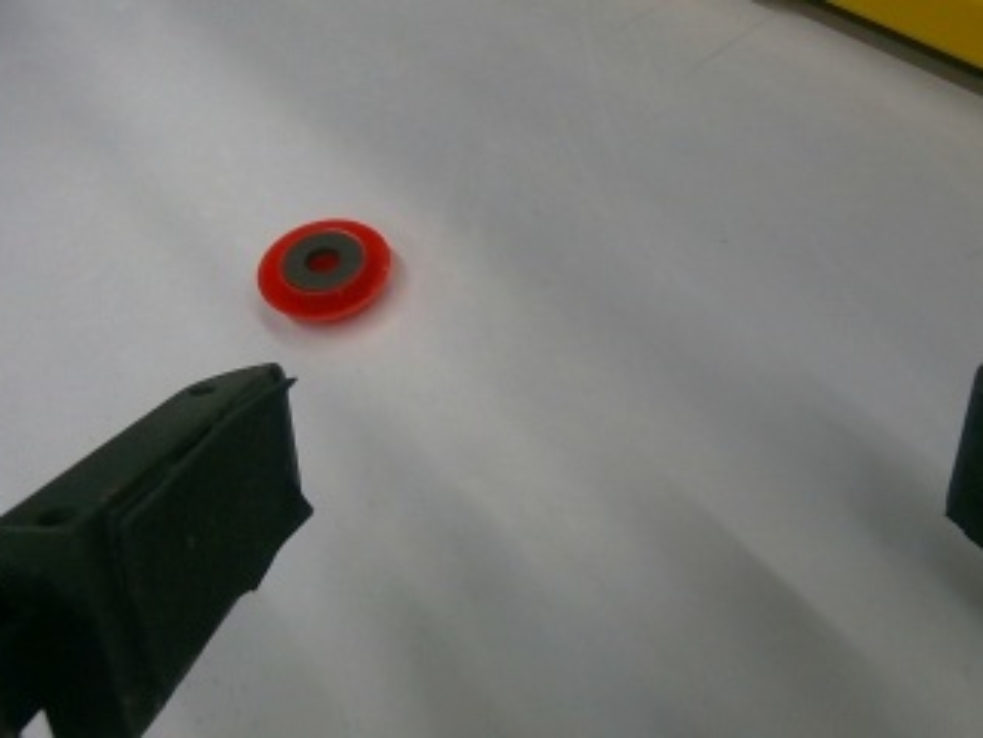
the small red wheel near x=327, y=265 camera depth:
15.0 centimetres.
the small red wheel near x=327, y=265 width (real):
2.8 centimetres.
